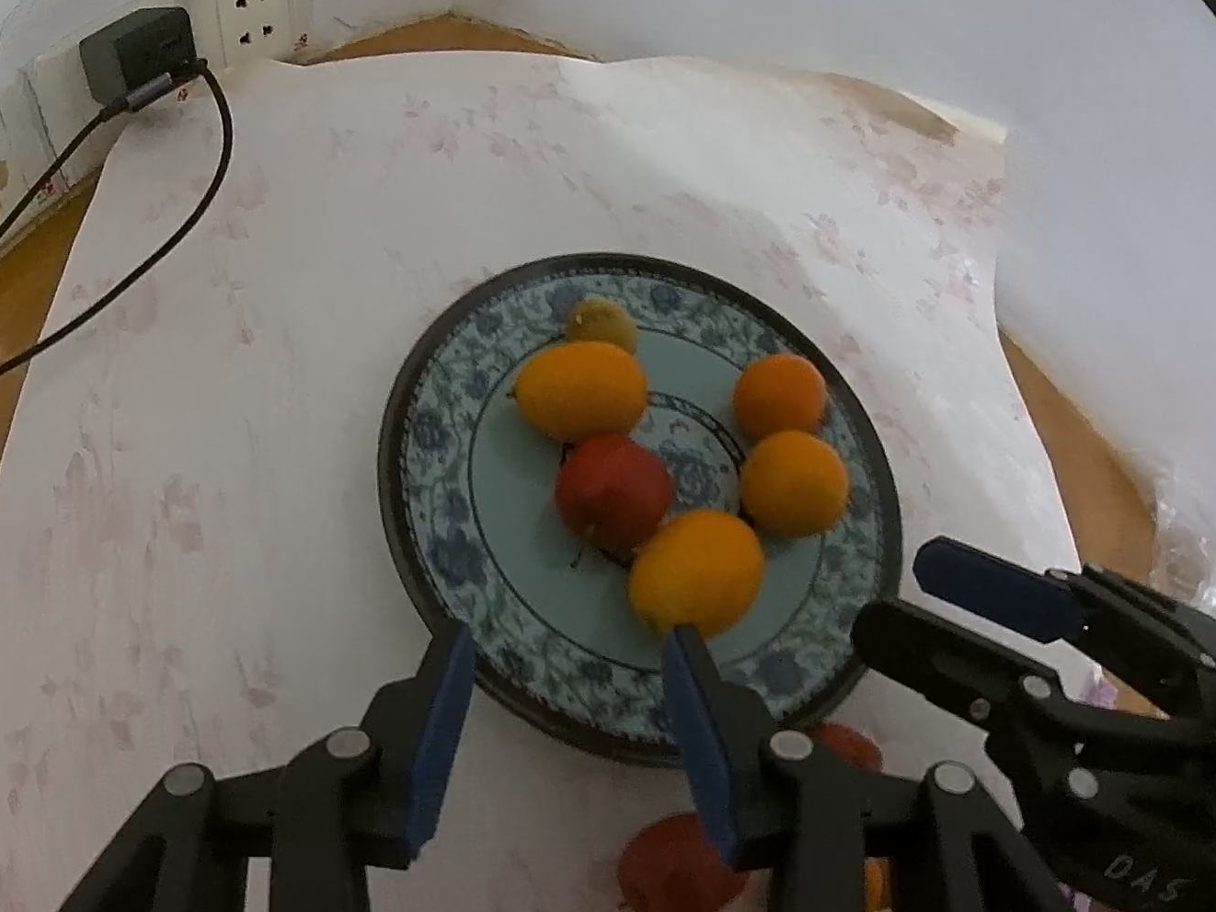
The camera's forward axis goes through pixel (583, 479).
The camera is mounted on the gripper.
Input: Write the position of the red apple relative to the camera as x, y, z, in cm, using the axes x right, y up, z forward.
Output: 1.2, 0.0, 14.6
